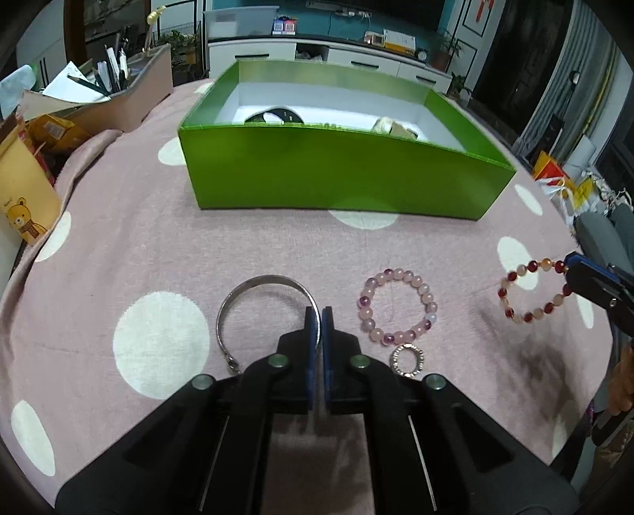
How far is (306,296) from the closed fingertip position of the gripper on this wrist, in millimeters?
12

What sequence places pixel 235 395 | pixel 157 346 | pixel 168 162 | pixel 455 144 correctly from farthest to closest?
pixel 455 144, pixel 168 162, pixel 157 346, pixel 235 395

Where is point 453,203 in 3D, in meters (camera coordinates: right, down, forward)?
(0.124, -0.043, 0.195)

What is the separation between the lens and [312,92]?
27.8cm

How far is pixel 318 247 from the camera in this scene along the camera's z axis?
172mm

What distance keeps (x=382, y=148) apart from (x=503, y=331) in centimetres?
17.4

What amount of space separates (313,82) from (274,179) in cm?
20.5

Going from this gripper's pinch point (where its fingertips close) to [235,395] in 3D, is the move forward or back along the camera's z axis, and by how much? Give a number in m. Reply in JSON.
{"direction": "back", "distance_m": 0.069}

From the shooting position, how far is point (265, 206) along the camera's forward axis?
182 millimetres

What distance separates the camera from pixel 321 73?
256 mm

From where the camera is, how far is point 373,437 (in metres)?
0.048

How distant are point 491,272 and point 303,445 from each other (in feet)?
0.678

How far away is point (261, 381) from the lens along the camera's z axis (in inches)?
2.71

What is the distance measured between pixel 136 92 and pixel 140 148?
0.350 feet

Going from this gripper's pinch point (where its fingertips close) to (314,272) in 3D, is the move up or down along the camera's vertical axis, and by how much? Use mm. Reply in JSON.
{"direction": "up", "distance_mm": 21}

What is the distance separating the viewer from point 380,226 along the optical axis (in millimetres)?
192

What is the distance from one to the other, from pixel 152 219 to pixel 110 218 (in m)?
0.052

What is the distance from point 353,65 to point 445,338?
193.4 centimetres

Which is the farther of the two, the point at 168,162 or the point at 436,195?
the point at 168,162

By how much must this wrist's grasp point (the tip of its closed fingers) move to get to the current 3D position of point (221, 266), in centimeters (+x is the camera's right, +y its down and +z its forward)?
(-6.3, -2.4, 2.2)

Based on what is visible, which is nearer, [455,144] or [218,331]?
[218,331]

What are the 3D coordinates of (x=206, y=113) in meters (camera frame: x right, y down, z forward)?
(-0.090, -0.112, 0.161)

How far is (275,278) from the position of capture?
0.476 feet

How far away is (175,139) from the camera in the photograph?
0.757 feet

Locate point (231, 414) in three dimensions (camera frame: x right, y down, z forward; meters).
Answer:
(-0.024, 0.046, 0.053)

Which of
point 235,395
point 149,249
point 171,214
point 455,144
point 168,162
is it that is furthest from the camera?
point 455,144

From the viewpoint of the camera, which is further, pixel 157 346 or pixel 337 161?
pixel 337 161
